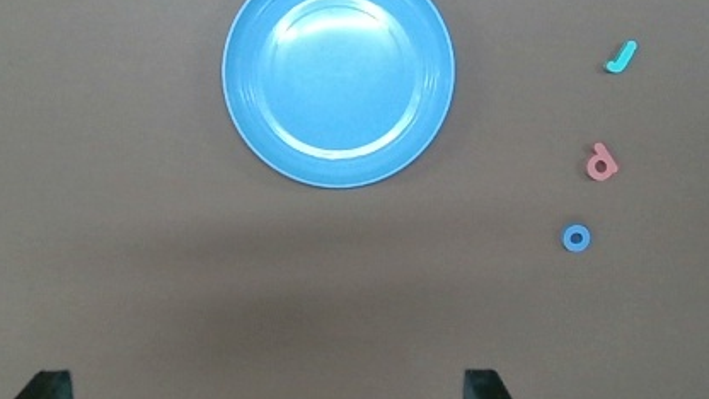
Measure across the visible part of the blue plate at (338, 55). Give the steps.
Actual span ≈ 19.7 cm
Edge pixels: (224, 71), (454, 71)
Span in the image = 454 - 224 = 230 px
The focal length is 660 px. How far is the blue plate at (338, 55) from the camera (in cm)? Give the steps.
Distance from the camera = focal length * actual span / span in the image = 660 * 19.7 / 230 = 56.5 cm
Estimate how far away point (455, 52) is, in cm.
58.7
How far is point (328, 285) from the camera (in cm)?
60.7
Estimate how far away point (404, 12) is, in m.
0.57
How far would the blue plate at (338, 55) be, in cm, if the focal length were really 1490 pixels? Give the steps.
Distance from the camera = focal length * actual span / span in the image = 1490 * 19.7 / 230 = 127.6 cm
